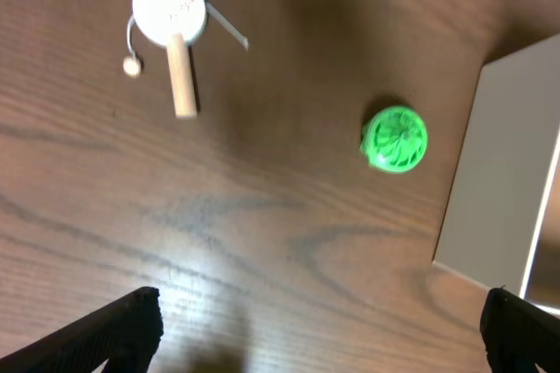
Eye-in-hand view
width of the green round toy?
Roughly 6 cm.
